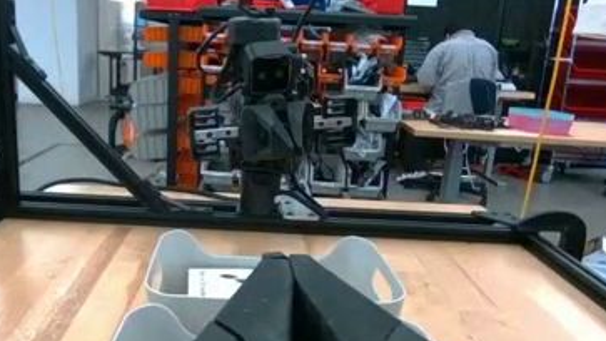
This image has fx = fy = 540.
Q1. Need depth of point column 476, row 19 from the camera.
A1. 479.1 cm

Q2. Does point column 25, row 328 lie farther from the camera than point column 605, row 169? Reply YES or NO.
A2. NO

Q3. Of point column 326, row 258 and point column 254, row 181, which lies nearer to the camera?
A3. point column 326, row 258

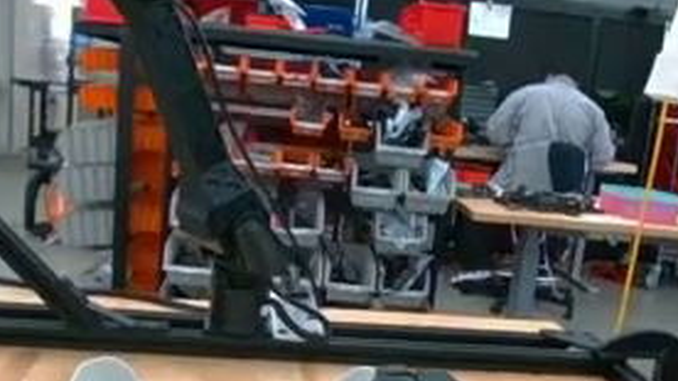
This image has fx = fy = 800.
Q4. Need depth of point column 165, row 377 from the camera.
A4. 66.8 cm

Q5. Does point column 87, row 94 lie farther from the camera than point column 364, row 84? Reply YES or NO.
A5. YES

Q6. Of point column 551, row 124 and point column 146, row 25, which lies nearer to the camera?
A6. point column 146, row 25

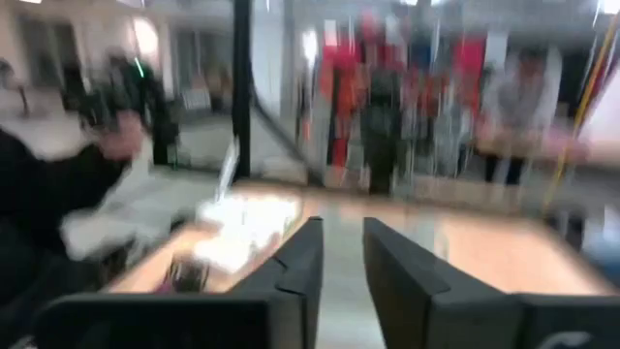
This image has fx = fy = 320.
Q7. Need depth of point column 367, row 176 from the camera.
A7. 83.3 cm

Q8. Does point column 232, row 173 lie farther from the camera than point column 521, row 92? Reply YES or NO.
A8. NO

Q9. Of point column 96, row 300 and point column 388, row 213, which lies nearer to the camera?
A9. point column 96, row 300

